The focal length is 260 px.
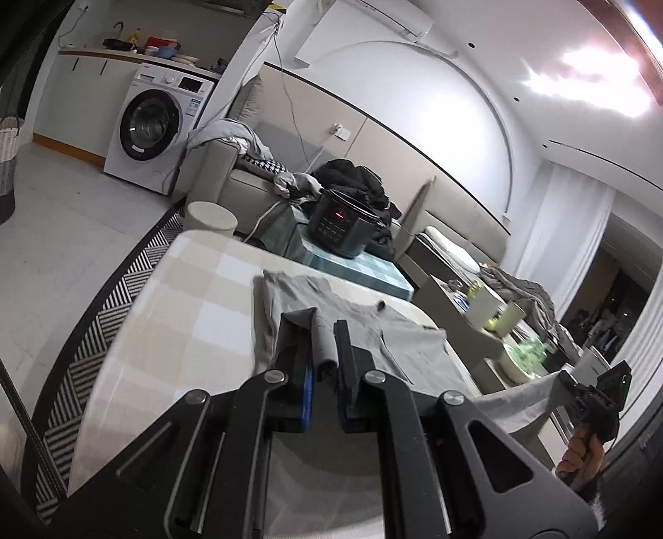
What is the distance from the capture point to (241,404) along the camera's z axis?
0.063 meters

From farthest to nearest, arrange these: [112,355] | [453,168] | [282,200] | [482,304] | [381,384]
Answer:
[453,168], [282,200], [482,304], [112,355], [381,384]

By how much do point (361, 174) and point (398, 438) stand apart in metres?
2.357

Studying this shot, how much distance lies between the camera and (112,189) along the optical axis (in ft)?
4.689

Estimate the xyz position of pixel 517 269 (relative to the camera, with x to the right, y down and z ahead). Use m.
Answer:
(3.238, 0.094, 3.441)

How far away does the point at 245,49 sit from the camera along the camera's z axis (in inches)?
57.31

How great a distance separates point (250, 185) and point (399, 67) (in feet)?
6.915

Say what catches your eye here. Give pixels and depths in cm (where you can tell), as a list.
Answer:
- bench [195,290]
- dark cooker [342,224]: 126.3 cm
- washing machine [156,125]
- grey garment [365,332]

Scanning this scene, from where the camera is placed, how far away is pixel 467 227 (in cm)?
319.9

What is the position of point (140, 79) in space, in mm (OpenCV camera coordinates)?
(-1473, -1475, 1243)

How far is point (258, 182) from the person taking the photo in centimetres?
173.7

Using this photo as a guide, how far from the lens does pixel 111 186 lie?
145.2 centimetres

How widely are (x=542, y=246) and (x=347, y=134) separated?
3.647m

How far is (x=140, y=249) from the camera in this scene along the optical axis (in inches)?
45.54

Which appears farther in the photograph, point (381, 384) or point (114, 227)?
point (114, 227)

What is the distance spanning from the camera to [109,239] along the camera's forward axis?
3.432 ft

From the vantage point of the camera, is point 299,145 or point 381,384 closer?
point 381,384

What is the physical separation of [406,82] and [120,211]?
9.666ft
